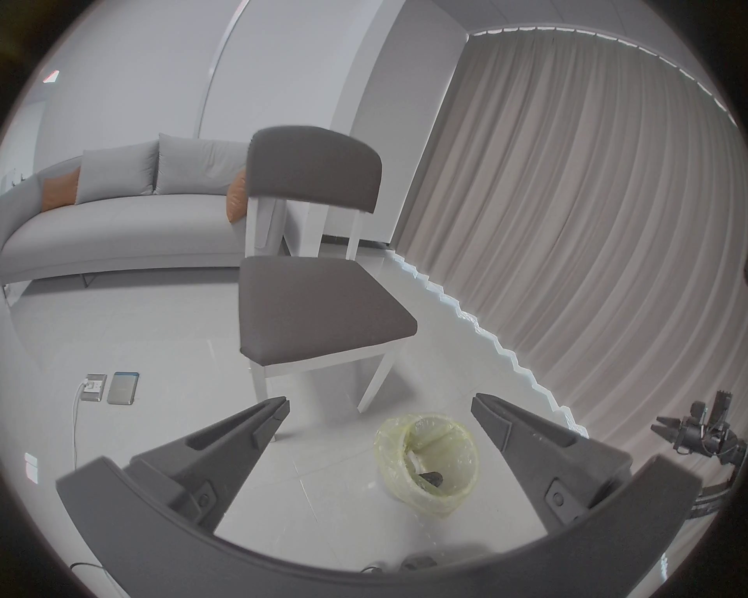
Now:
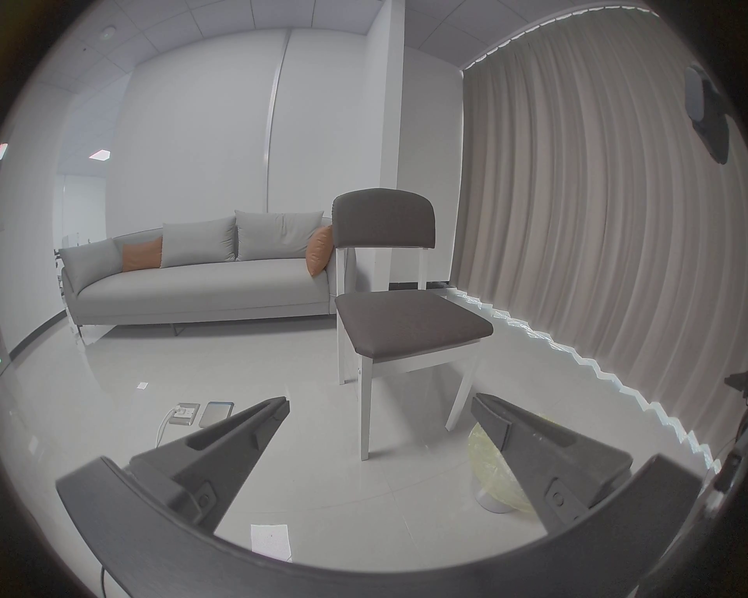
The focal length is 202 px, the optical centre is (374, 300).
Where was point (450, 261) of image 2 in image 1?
[395, 223]
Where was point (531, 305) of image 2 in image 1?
[466, 287]
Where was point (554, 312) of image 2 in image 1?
[487, 298]
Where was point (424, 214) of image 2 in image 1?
[369, 171]
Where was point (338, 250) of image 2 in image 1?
[250, 199]
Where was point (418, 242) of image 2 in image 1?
[354, 203]
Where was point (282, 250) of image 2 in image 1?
[206, 185]
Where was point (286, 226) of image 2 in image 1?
[214, 157]
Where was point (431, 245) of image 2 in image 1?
[370, 209]
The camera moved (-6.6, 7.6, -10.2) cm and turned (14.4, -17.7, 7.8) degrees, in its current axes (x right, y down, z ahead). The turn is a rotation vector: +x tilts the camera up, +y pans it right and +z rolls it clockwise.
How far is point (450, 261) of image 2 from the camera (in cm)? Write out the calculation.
Same point in image 1: (395, 223)
Lens distortion: small
Without the rotation = (395, 223) rotated by (-14.4, 17.7, -7.8) degrees = (451, 267)
Parallax in y = 267 − 261 = 6 px, too small to triangulate
Depth by eye ≈ 234.6 cm
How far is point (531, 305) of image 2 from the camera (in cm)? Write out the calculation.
Same point in image 1: (466, 287)
Lens distortion: too large to triangulate
Depth by eye ≈ 141.6 cm
